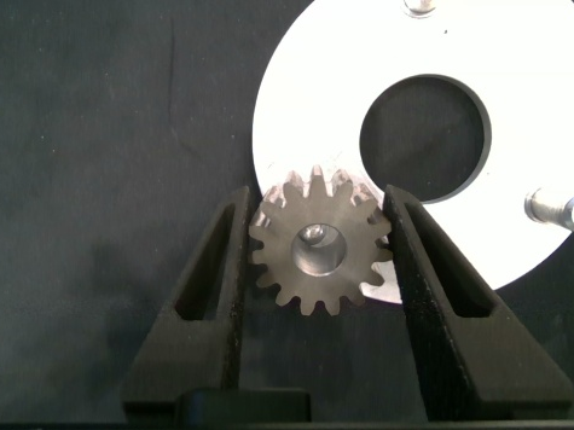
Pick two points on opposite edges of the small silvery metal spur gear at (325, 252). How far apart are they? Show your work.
Actual span ≈ 3.7 cm
Opposite edges: (265, 194), (359, 284)
Span in the image = √((359 − 265)² + (284 − 194)²) = 130 px
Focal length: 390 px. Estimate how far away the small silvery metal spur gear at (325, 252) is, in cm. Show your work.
Distance from the camera = focal length × actual span / span in the image = 390 × 3.7 / 130 = 11.1 cm
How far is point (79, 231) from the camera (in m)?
0.185
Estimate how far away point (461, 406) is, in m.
0.068
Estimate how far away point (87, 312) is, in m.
0.193
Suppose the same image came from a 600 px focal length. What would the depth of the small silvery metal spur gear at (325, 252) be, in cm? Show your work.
Distance from the camera = focal length × actual span / span in the image = 600 × 3.7 / 130 = 17.1 cm
